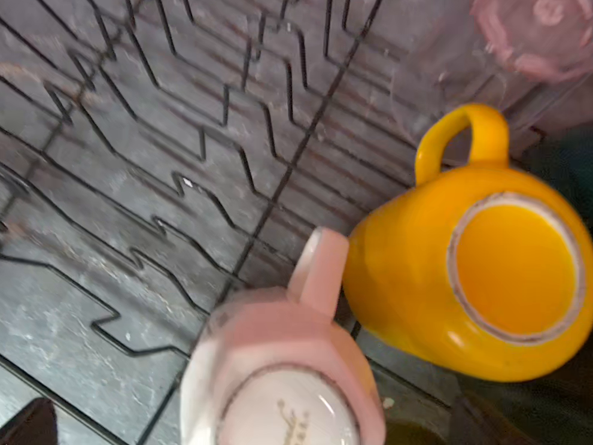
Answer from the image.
Input: Turn the image a quarter turn counterclockwise. Which of the yellow mug at <471, 280> or the white mug at <283, 420> would then be further right?
Output: the white mug
Input: If a strip of tape covers one side edge of the picture far enough to hide the white mug at <283, 420> but not the yellow mug at <471, 280>, which edge is it on: right or left?
Output: left
Input: Would pushing the yellow mug at <471, 280> toward the white mug at <283, 420> send it rightward in this image?
Output: no
Input: Rejecting the object shown higher in the frame, which of the white mug at <283, 420> or the yellow mug at <471, 280> would be chosen?
Output: the white mug
